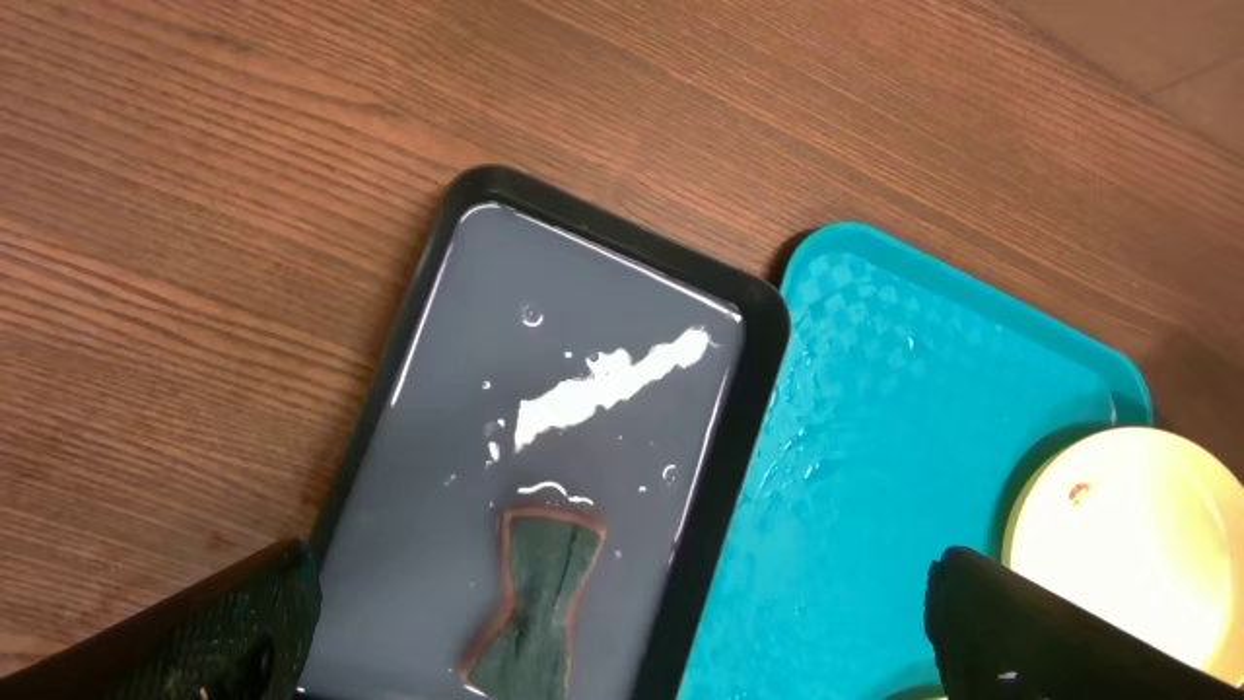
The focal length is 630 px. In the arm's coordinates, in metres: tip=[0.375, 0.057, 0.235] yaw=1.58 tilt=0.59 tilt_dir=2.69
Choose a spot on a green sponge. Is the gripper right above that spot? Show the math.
Green sponge: pixel (516, 662)
Where the gripper would land: (489, 448)
Gap right in the image: about 0.015 m
Gap up in the image: about -0.104 m
Image right, in the arm's axes = (cos(yaw), sin(yaw)) = (cos(1.58), sin(1.58)) = (-0.009, 1.000)
Image up, in the arm's axes = (-sin(yaw), cos(yaw)) = (-1.000, -0.009)
Move = gap right * image right + gap up * image up = 0.015 * (-0.009, 1.000) + (-0.104) * (-1.000, -0.009) = (0.104, 0.016) m
New position = tip + move = (0.375, 0.057) + (0.104, 0.016) = (0.479, 0.073) m
Length of the move = sqrt(0.104^2 + 0.016^2) = 0.105 m
Lined up (within 0.02 m)? 0.105 >= 0.02, so no
